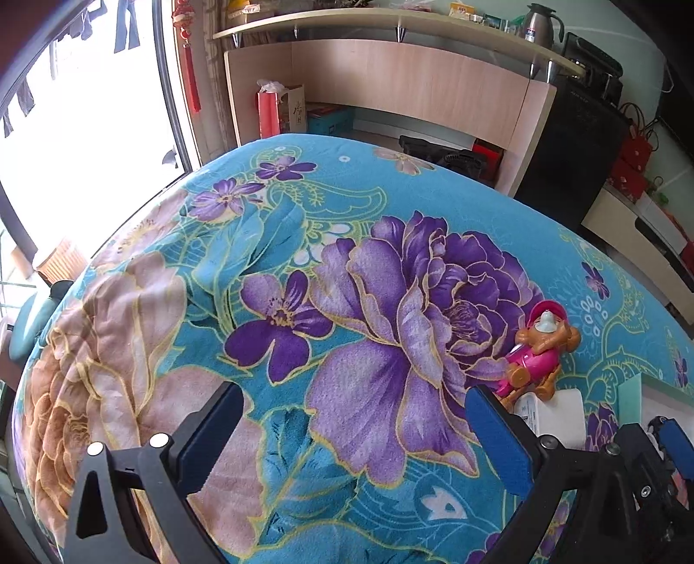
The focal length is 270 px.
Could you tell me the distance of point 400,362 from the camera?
0.15 metres

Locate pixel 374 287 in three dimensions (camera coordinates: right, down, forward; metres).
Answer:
(0.015, -0.012, 0.181)

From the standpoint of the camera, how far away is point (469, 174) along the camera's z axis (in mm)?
869

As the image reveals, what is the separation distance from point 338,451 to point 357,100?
4.852 feet

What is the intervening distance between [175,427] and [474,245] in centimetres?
26.0

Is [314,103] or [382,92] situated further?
[314,103]

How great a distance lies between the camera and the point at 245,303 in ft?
0.53

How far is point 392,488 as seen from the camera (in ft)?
0.37

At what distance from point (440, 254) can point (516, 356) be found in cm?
10.0

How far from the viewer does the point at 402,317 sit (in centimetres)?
16.9

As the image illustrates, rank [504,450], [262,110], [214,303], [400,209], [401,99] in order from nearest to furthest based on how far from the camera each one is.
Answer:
[504,450]
[214,303]
[400,209]
[262,110]
[401,99]

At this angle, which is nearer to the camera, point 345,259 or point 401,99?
point 345,259

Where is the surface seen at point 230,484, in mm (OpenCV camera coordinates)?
(-63, 93, 106)

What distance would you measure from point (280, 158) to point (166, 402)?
283 mm

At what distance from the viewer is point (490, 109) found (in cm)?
82.3

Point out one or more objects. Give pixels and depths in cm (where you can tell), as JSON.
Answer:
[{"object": "turquoise cloth", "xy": [304, 304], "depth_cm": 16.7}, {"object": "bright window", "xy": [87, 130]}, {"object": "white charger block", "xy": [555, 412], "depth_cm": 11.2}]

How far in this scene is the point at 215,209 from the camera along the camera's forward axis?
0.22m

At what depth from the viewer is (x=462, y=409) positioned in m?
0.14
